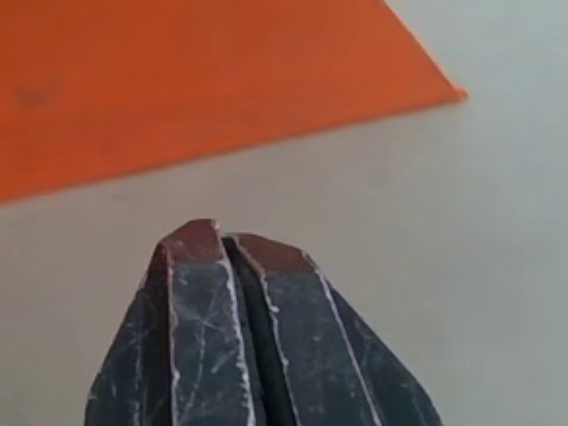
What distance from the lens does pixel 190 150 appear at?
149mm

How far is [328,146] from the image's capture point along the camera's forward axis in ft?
0.528

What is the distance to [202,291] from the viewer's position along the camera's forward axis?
0.074 metres

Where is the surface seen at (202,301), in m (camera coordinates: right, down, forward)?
(-0.008, 0.008, 0.073)

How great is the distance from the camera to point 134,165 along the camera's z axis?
14.3cm

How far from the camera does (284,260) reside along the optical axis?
81 millimetres

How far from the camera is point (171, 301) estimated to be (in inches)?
2.84

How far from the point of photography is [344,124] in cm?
16.4

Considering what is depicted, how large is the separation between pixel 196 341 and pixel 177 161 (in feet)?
0.270

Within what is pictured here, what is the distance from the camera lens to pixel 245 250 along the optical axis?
0.083 m

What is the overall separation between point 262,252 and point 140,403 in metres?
0.025

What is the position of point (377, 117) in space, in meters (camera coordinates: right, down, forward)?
(0.020, -0.021, 0.167)

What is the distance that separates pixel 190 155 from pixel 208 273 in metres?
0.074

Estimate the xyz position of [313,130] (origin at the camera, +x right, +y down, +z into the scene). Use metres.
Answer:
(0.006, -0.017, 0.160)

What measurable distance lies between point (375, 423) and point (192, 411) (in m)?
0.015

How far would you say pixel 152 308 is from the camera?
7.3 cm
